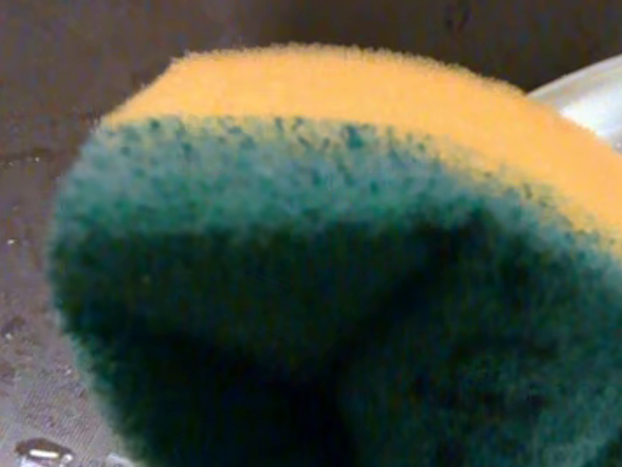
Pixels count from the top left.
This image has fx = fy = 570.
Please tell me whether the point at <23, 18> or the point at <573, 347> is farther from the camera.
The point at <23, 18>.
I'd like to know the distance between the point at <70, 139> and the point at <23, 18>.
Approximately 1.8 centimeters.
How far back from the lens is the point at <537, 436>?
Approximately 6.2 centimeters.
Tell me how far into the scene the point at <264, 25> sits, measured from the camera.
Approximately 8.9 centimeters.
If I'm looking through this camera, how far away is the point at <138, 49>?
Approximately 9.0 centimeters.
Report the depth value at the point at <70, 139>.
Approximately 9.3 centimeters.
